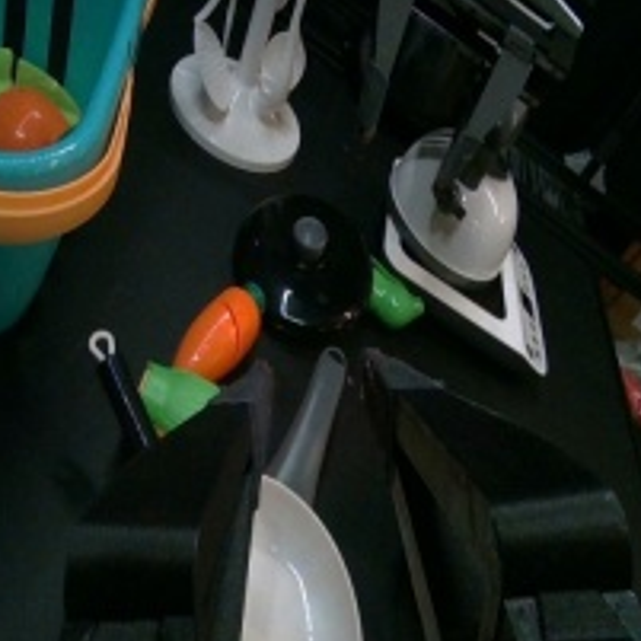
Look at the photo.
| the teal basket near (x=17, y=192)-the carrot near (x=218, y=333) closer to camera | teal basket |
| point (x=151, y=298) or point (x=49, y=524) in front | point (x=49, y=524) |
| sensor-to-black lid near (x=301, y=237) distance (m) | 0.389 |
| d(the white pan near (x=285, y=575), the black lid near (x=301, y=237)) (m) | 0.192 |
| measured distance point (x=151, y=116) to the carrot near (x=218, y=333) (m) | 0.213 |
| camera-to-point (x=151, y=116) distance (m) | 0.443 |
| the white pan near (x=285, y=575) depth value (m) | 0.270 |
